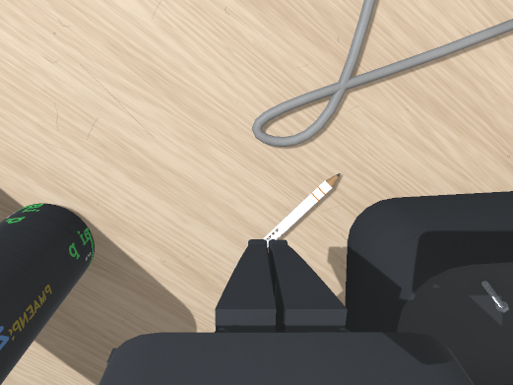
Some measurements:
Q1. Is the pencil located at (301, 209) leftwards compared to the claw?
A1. No.

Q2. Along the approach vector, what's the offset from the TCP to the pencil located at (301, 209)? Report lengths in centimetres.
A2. 8.3 centimetres.

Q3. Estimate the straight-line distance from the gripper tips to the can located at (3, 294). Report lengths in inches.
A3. 5.2 inches.

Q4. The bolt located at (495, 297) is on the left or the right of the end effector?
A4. Right.

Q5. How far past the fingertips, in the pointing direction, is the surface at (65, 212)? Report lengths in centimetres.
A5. 8.0 centimetres.

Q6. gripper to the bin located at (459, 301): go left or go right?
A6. Right.

